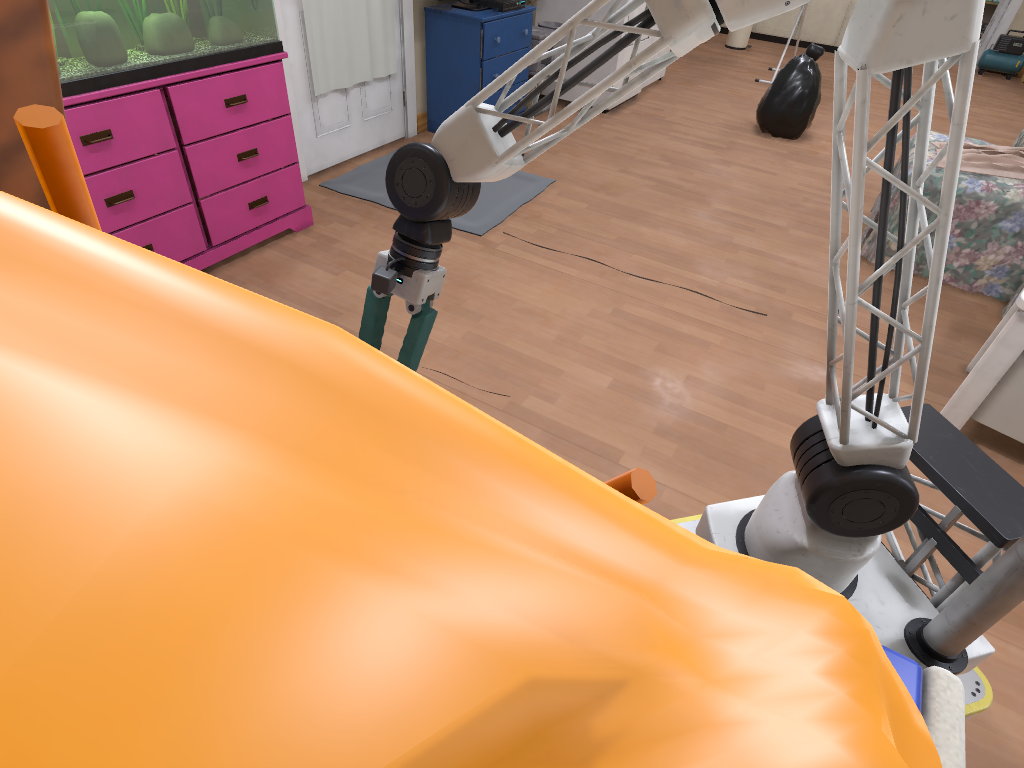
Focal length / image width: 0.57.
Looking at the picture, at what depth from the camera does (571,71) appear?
15.122 feet

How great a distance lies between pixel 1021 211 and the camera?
259.0 cm

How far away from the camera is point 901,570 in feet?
3.430

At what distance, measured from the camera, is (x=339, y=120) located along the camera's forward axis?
339.3 centimetres

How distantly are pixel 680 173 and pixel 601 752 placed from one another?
4.112 metres

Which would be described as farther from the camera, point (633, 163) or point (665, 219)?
point (633, 163)

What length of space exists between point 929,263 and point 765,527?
1.668 feet

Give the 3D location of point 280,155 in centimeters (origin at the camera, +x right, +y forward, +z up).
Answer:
(-102.0, 261.6, 100.7)

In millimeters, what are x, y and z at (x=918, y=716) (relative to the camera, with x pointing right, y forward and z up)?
(100, 146, -82)

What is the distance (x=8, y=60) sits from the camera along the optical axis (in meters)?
0.311

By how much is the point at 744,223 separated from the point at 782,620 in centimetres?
353.1

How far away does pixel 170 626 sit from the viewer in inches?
3.17

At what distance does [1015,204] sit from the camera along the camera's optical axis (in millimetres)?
2591

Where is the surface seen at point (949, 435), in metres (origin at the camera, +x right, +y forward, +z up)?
(0.770, 1.044, -0.091)

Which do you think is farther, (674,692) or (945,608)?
(945,608)

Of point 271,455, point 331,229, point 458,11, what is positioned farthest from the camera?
point 458,11

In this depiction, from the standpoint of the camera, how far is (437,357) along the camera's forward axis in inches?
87.25

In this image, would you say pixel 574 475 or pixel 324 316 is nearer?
pixel 574 475

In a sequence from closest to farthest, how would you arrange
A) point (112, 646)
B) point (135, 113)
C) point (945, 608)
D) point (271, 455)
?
point (112, 646)
point (271, 455)
point (945, 608)
point (135, 113)

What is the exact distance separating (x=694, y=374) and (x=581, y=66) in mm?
3330

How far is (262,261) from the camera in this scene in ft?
8.679

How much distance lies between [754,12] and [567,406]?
5.202ft

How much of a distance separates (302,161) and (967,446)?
10.609ft
